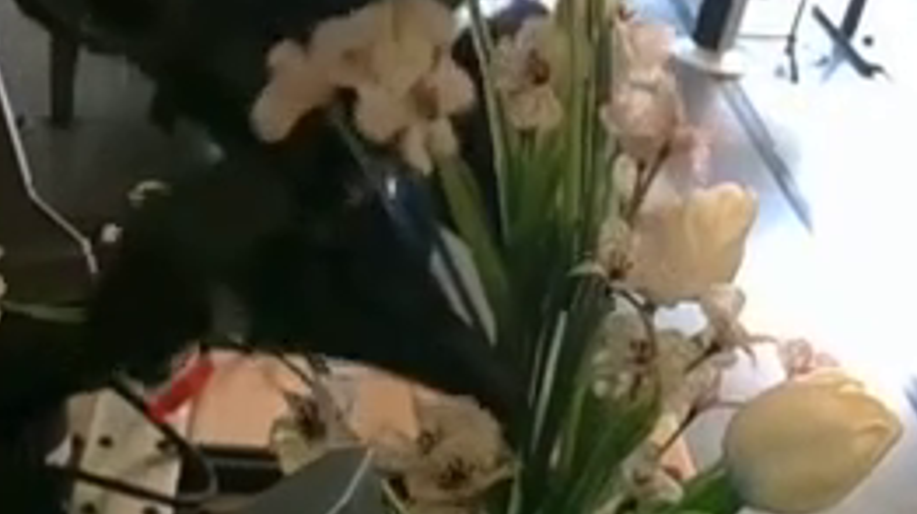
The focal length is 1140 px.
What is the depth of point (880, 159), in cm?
368.5
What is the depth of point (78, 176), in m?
2.254
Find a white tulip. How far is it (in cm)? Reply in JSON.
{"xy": [687, 243], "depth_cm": 33.9}
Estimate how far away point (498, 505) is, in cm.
35.4
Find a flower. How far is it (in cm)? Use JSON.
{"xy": [813, 431], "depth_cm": 27.3}
